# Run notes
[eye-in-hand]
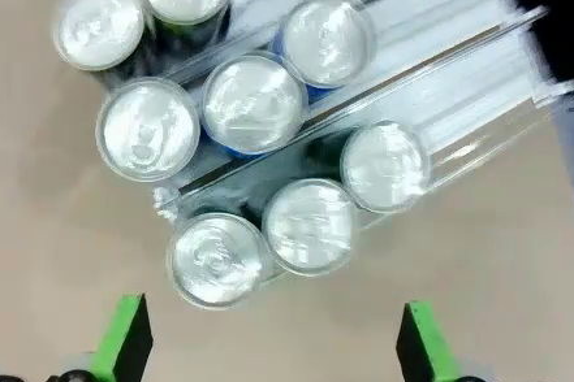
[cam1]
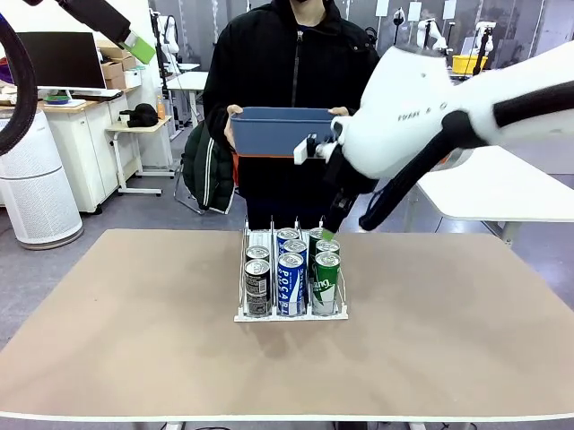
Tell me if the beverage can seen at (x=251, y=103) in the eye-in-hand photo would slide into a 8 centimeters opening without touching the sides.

yep

